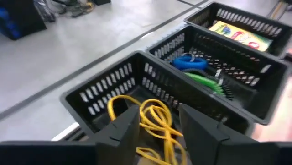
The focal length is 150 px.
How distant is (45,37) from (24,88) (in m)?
0.881

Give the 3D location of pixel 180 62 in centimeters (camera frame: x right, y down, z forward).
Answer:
(5.4, -3.5, 24.0)

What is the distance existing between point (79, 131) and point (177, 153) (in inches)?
8.25

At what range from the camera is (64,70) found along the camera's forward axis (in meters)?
1.573

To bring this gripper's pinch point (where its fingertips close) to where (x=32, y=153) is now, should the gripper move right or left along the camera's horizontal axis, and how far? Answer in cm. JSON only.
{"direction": "left", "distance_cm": 3.8}

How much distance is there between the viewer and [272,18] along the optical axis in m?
0.258

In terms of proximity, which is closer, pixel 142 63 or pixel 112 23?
pixel 142 63

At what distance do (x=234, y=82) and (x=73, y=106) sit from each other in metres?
0.238

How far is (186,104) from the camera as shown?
0.603 feet

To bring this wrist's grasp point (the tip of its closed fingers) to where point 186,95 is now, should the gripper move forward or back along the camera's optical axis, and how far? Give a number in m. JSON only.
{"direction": "forward", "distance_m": 0.067}

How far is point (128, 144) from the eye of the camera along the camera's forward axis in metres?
0.068

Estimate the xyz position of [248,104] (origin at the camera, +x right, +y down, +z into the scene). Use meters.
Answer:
(0.146, 0.028, 0.211)

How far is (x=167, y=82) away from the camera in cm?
19.0

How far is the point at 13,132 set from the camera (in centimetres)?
115.1

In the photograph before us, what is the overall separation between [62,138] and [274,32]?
43.8 cm

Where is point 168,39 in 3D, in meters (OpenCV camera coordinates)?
(0.032, -0.069, 0.229)

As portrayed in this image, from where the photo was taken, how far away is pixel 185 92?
0.175 m

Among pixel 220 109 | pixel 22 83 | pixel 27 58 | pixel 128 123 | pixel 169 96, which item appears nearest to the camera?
pixel 128 123

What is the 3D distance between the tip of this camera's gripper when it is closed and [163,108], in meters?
0.075

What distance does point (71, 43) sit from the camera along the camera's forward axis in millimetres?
1876

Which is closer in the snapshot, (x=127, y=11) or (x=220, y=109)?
(x=220, y=109)

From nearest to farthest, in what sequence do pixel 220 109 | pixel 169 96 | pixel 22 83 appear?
pixel 220 109 < pixel 169 96 < pixel 22 83

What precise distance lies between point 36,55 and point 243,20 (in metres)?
2.097

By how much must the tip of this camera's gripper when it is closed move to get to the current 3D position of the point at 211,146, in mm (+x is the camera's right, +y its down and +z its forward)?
(18, 9, -44)

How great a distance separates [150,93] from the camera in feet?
0.737

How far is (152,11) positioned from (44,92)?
1938 mm
